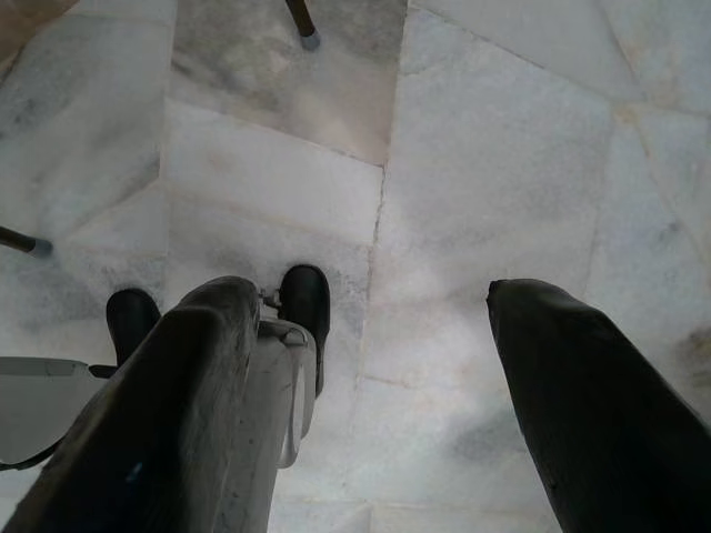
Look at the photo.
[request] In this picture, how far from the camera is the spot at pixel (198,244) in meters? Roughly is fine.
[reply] 0.62 m
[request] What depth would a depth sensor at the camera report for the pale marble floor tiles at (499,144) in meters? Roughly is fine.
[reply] 0.63 m
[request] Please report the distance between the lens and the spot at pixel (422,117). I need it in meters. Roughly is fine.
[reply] 0.62 m
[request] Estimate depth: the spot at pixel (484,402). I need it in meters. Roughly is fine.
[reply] 0.66 m
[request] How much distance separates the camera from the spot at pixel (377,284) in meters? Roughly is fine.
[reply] 0.64 m
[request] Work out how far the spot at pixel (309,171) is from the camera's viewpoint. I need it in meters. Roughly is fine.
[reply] 0.62 m
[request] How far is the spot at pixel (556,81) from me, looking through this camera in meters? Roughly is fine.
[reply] 0.63 m
